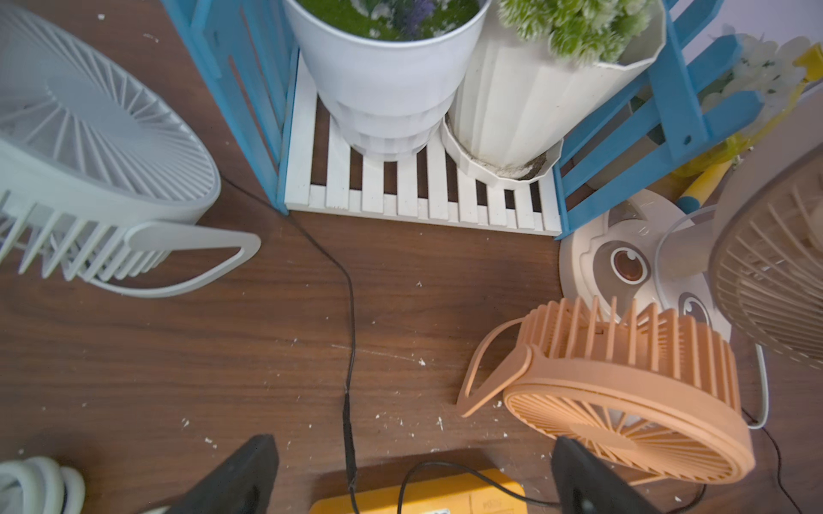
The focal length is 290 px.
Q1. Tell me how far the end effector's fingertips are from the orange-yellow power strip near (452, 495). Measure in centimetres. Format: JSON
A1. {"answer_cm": 15.5}

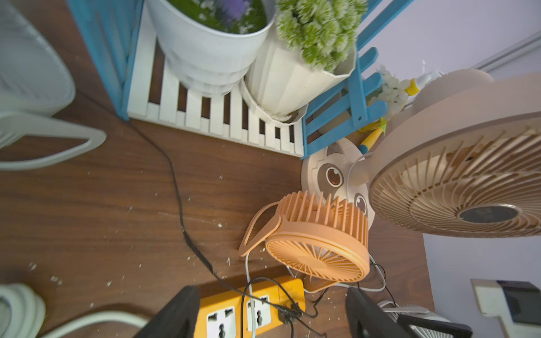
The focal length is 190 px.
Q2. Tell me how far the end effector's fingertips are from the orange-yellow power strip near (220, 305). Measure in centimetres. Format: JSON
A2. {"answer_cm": 17.0}

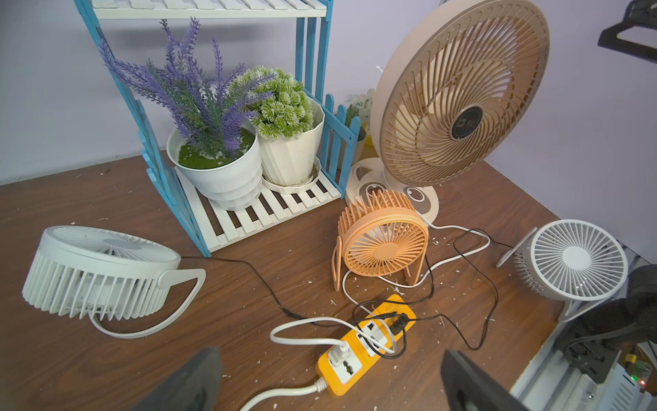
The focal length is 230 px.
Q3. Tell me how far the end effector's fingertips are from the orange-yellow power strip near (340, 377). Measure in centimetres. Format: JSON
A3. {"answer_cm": 23.6}

